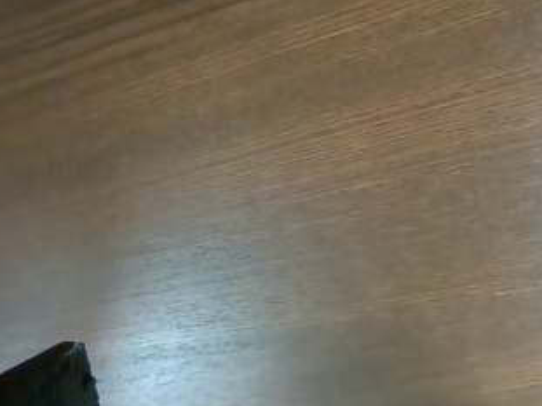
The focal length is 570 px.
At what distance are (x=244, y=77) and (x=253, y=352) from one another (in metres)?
0.173

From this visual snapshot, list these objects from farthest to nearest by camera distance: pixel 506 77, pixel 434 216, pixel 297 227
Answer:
pixel 297 227, pixel 434 216, pixel 506 77

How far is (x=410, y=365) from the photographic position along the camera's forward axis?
326 mm

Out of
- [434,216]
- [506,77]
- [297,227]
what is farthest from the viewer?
[297,227]

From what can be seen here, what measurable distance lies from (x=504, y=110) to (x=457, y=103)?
22mm

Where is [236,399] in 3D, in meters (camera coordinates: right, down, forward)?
(-0.021, 0.128, 0.385)

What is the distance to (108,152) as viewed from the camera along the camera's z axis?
341mm

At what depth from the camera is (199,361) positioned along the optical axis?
1.254ft

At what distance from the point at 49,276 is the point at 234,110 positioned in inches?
7.23

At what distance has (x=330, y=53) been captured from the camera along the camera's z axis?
0.888ft

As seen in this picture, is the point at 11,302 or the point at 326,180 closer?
the point at 326,180

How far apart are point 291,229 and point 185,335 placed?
112 mm

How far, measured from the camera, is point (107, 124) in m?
0.334

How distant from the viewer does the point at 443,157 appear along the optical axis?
0.270 metres

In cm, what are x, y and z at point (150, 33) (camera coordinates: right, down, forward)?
(-6.1, -8.8, 30.2)

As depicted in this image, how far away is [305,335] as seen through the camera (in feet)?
1.128

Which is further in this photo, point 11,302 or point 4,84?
point 11,302

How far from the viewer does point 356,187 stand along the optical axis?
11.57 inches

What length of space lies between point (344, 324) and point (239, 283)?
0.067m

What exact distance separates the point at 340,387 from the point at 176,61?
0.214 m

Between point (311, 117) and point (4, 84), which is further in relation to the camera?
point (4, 84)

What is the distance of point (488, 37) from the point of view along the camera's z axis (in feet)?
0.790

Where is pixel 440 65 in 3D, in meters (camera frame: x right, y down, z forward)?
(0.079, -0.064, 0.254)
